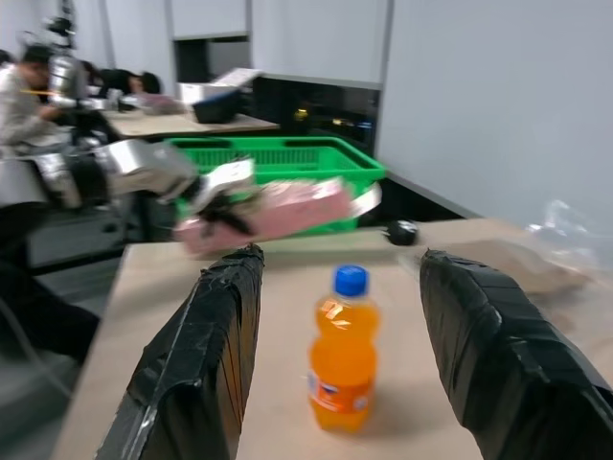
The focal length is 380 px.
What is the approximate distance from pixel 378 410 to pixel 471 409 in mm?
310

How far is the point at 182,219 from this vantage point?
59.8 centimetres

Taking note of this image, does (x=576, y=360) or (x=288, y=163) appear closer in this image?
(x=576, y=360)

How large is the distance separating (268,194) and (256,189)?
0.02 meters

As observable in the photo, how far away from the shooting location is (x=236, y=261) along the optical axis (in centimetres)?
8.8

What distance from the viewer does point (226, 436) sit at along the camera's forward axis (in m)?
0.06

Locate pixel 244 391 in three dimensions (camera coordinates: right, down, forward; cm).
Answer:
(-1.2, 3.3, 7.6)

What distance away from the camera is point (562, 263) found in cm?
54.8

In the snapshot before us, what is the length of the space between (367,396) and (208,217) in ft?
1.16

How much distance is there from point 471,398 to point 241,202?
0.51 meters

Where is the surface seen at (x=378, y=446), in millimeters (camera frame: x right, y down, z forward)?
(64, 183, 318)

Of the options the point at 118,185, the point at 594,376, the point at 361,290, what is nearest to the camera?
the point at 594,376

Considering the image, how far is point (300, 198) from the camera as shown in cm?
56.4

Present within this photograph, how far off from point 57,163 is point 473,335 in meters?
0.46

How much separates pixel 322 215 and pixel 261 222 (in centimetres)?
9.3

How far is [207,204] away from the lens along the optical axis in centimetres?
54.0

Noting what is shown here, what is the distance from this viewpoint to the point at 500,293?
0.07 meters

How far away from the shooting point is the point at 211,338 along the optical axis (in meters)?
0.06

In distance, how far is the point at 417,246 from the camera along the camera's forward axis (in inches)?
26.32

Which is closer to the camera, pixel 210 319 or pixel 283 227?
pixel 210 319

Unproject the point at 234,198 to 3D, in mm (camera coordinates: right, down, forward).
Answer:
(-103, -46, 560)

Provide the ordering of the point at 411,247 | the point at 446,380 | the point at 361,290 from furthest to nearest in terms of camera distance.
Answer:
the point at 411,247 → the point at 361,290 → the point at 446,380

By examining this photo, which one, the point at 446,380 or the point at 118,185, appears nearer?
the point at 446,380
